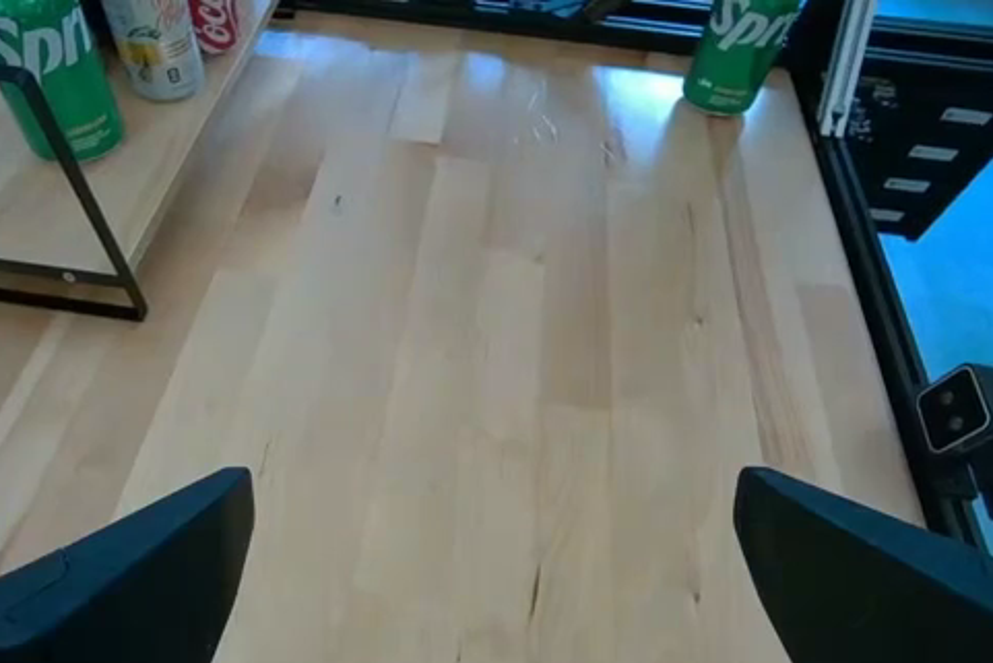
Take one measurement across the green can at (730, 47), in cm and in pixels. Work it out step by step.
True size: about 6.2 cm
Endpoints: (703, 37), (771, 63)
Size in pixels = sqrt((771 - 703)^2 + (63 - 37)^2) = 73 px
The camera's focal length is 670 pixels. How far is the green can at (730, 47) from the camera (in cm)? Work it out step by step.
Depth = focal length * true size / size in pixels = 670 * 6.2 / 73 = 56.9 cm
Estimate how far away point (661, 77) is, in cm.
64.4
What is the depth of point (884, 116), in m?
0.686
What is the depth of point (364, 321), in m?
0.461
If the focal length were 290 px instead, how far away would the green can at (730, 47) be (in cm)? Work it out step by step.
Depth = focal length * true size / size in pixels = 290 * 6.2 / 73 = 24.6 cm
